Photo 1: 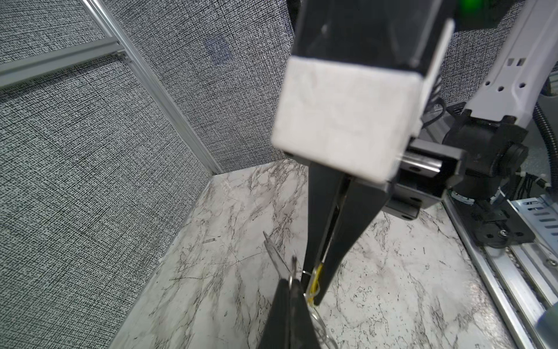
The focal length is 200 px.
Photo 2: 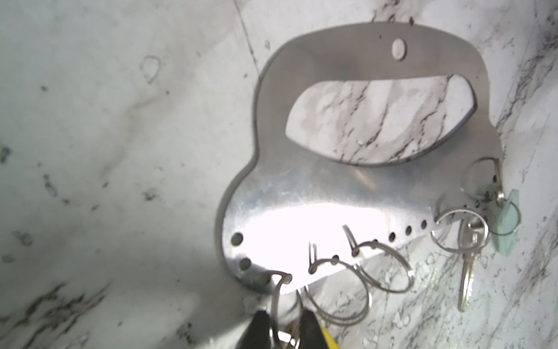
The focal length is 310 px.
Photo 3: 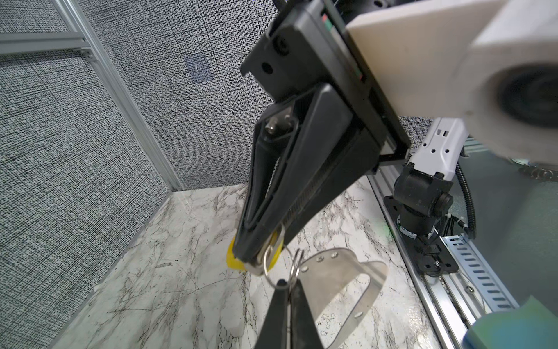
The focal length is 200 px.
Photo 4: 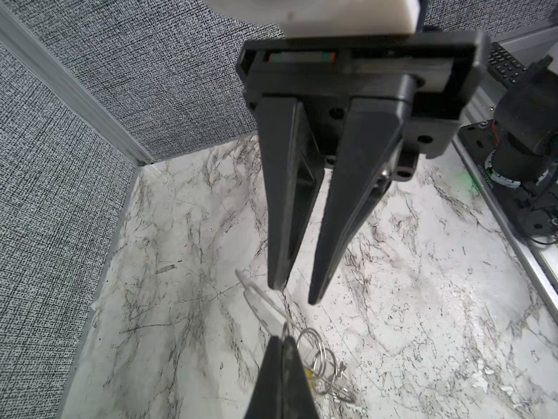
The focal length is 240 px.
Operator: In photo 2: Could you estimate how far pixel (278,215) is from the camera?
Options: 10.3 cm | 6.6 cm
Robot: 10.3 cm
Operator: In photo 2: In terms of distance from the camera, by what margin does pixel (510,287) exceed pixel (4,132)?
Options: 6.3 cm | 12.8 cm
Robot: 12.8 cm
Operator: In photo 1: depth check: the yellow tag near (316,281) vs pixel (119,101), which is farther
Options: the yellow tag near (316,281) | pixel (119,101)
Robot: pixel (119,101)
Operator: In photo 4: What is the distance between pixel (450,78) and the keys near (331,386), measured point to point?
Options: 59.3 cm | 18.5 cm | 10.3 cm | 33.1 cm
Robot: 33.1 cm
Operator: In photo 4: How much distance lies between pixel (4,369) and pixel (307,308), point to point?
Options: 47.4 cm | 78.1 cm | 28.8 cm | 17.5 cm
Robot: 47.4 cm
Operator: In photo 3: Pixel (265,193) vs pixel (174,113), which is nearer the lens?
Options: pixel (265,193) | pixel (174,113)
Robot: pixel (265,193)
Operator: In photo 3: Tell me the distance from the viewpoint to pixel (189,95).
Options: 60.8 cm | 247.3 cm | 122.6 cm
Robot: 60.8 cm
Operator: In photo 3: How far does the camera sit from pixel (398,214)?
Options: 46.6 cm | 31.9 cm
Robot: 46.6 cm
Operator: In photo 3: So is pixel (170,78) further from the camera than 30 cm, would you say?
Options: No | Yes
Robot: Yes
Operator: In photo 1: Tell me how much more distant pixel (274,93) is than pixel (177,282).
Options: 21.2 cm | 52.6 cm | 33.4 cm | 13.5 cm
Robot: 13.5 cm
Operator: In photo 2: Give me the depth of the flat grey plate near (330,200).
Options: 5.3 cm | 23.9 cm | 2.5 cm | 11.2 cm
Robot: 11.2 cm
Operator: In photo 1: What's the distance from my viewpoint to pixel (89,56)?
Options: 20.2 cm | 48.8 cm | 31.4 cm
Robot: 48.8 cm
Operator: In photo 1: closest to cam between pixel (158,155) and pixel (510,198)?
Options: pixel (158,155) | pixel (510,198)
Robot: pixel (510,198)
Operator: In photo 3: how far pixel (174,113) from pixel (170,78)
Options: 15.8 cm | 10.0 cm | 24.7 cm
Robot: 10.0 cm
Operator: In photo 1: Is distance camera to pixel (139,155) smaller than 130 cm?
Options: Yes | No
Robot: Yes
